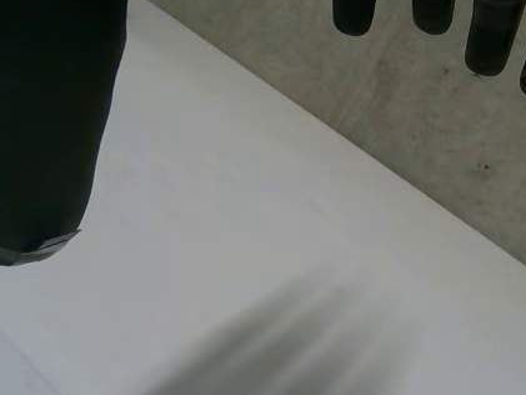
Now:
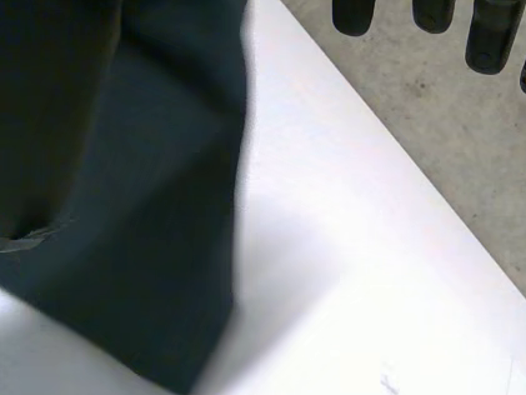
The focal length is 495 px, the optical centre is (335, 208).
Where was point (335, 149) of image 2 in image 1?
[423, 257]
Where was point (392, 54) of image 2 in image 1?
[446, 144]
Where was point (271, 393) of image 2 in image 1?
out of view
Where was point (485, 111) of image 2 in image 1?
out of view
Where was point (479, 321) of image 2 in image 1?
out of view
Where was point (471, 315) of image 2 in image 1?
out of view
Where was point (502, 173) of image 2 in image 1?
out of view
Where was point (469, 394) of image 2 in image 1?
out of view
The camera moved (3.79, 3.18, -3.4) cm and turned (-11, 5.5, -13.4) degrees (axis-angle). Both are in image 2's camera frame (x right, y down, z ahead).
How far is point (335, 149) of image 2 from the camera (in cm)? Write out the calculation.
Same point in image 1: (423, 257)
Lens distortion: small
Without the rotation = (423, 257) rotated by (11, -5.5, 13.4) degrees = (372, 176)
Parallax in x = 372 - 335 = 37 px
Pixels from centre = 372 - 335 = 37 px
Depth = (focal length * move right - pixels from centre * move ahead) / parallax = (495 * 3.79 - 37 * (-3.4)) / 37 = (1876.05 - (-125.8)) / 37 = 2001.85 / 37 = 54.1 cm
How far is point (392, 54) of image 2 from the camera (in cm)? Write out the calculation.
Same point in image 1: (446, 144)
Lens distortion: small
Without the rotation = (446, 144) rotated by (11, -5.5, 13.4) degrees = (424, 70)
Parallax in x = 424 - 392 = 32 px
Pixels from centre = 424 - 335 = 89 px
Depth = (focal length * move right - pixels from centre * move ahead) / parallax = (495 * 3.79 - 89 * (-3.4)) / 32 = (1876.05 - (-302.6)) / 32 = 2178.65 / 32 = 68.1 cm
